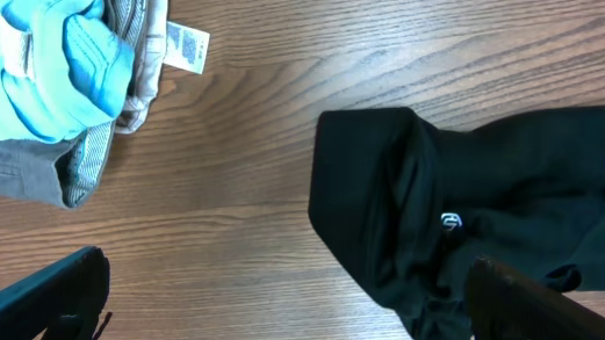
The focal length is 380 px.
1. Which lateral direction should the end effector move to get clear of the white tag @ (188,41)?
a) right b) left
a
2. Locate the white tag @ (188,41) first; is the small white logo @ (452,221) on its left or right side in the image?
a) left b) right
b
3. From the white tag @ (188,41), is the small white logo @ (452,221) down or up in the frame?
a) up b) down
b
